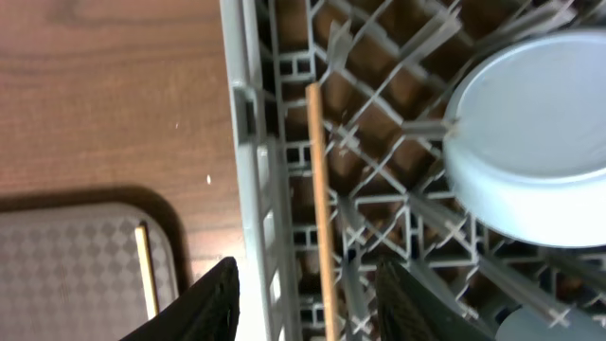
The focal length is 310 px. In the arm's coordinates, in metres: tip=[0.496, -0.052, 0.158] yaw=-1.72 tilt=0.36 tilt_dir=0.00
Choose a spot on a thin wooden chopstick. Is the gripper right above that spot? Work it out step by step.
Thin wooden chopstick: at (314, 94)
Spot straight below the gripper: (312, 197)
Gap right in the image ≈ 0.001 m
Gap up in the image ≈ 0.078 m
Image right, in the arm's axes = (cos(yaw), sin(yaw)) = (cos(-1.72), sin(-1.72)) = (-0.149, -0.989)
Image up, in the arm's axes = (-sin(yaw), cos(yaw)) = (0.989, -0.149)
Move = gap right × image right + gap up × image up = 0.001 × (-0.149, -0.989) + 0.078 × (0.989, -0.149) = (0.077, -0.013) m
New position = tip + move = (0.496, -0.052) + (0.077, -0.013) = (0.573, -0.065) m
Distance to move = √(0.077² + (-0.013)²) = 0.078 m
Lined up (within 0.02 m)? 0.078 ≥ 0.02, so no
